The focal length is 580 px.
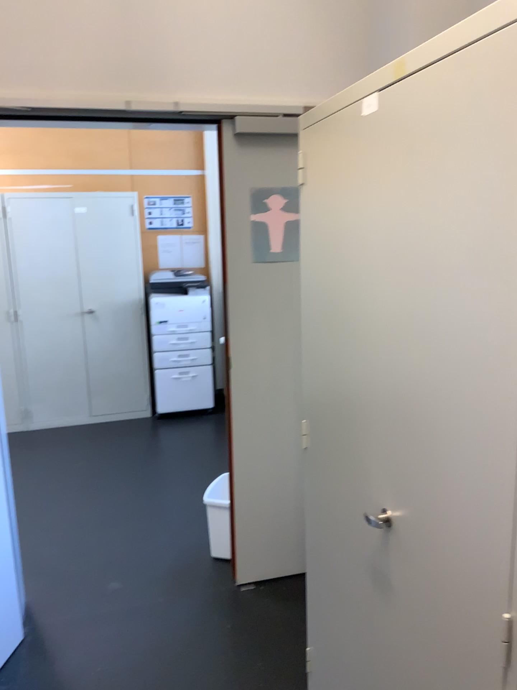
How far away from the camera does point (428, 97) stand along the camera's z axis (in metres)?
0.96

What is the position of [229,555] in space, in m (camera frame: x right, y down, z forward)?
(-0.13, 0.98, 2.59)

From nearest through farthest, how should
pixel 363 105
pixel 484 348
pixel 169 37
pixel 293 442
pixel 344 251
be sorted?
pixel 484 348
pixel 363 105
pixel 344 251
pixel 169 37
pixel 293 442

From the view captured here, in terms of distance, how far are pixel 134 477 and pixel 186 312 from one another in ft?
5.05

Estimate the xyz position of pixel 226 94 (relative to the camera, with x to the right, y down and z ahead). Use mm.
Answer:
(-119, -929, 2203)

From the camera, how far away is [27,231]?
4484 millimetres

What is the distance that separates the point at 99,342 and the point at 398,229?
4003mm

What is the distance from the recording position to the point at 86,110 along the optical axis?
2088mm

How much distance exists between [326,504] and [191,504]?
1811mm

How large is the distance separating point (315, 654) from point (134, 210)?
12.0 ft

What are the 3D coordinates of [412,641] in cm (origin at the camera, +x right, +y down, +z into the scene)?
(33, 64, 122)

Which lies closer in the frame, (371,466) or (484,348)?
(484,348)

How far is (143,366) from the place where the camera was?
4902 mm

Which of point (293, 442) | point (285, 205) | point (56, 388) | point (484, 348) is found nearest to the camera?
point (484, 348)

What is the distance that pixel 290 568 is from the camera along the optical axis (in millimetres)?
2689

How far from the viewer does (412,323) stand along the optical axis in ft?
3.60

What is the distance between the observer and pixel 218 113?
2.21 m

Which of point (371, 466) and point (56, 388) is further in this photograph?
point (56, 388)

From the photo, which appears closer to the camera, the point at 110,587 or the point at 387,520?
the point at 387,520

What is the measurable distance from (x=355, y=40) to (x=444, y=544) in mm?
1996

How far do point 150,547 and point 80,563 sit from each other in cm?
34

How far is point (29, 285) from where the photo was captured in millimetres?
4559

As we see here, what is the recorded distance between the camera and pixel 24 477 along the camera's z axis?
3.80 metres
